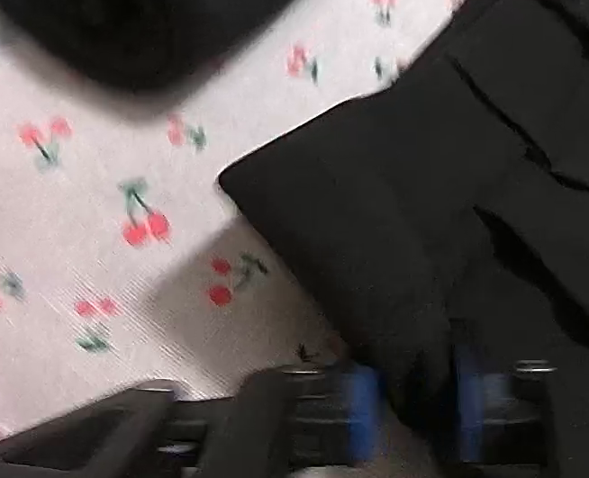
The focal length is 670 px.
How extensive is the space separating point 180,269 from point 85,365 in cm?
3.4

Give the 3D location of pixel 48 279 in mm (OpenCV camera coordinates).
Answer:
(-60, 11, 156)

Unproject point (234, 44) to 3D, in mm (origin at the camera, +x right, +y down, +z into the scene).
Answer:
(-18, -54, 185)

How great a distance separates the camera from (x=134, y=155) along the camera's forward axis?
17.5cm

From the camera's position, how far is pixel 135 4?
0.161 m

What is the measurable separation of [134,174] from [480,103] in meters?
0.102

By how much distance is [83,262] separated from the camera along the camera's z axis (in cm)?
16.0

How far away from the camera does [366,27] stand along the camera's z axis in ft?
0.713

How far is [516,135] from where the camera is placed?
0.193 meters

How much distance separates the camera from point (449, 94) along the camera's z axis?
18.9 centimetres

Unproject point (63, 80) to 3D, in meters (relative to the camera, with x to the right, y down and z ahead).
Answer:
(-0.064, -0.041, 0.172)

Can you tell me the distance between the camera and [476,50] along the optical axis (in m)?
0.211

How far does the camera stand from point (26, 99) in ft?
0.546

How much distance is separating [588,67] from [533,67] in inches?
1.07

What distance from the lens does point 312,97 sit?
7.82 inches

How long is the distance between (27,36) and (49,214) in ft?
0.167

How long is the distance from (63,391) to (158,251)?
4.2 cm

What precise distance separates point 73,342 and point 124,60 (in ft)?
0.236
